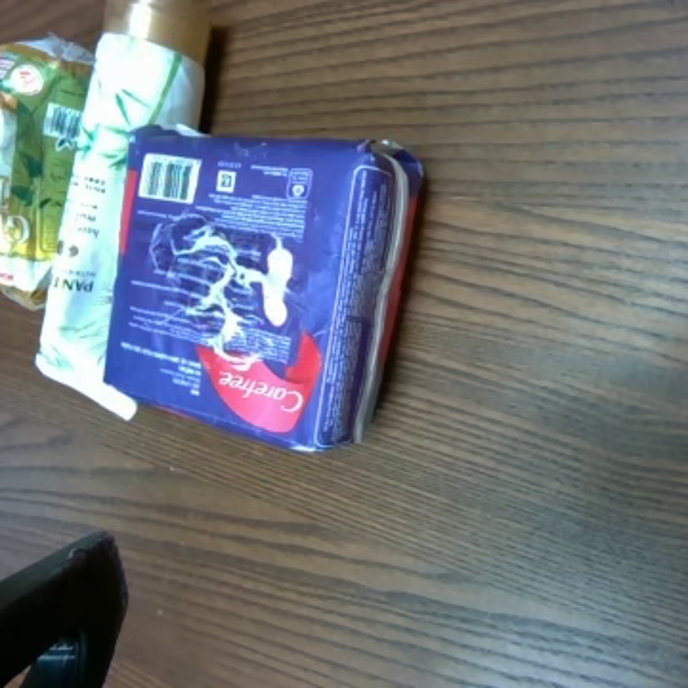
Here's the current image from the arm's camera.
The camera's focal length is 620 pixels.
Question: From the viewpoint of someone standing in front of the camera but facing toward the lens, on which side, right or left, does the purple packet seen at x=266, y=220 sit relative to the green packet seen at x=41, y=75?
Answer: left

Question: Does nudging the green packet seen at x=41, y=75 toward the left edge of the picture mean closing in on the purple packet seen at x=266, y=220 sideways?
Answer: no

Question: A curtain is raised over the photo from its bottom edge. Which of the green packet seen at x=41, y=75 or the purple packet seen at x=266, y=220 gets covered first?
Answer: the purple packet

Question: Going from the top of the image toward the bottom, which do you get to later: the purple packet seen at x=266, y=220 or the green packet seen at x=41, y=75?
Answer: the purple packet

